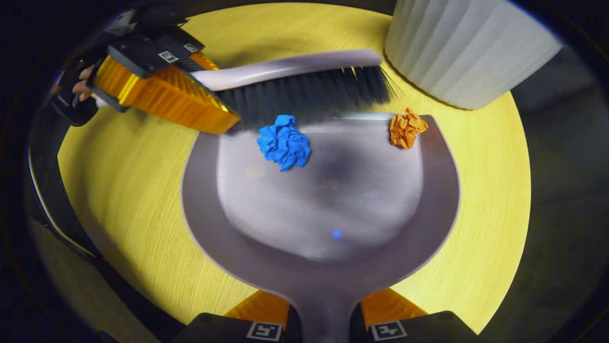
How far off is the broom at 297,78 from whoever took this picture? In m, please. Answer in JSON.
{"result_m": 0.156}
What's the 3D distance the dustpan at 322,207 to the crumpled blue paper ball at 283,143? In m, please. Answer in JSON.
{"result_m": 0.071}
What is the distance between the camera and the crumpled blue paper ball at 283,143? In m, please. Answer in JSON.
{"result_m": 0.172}
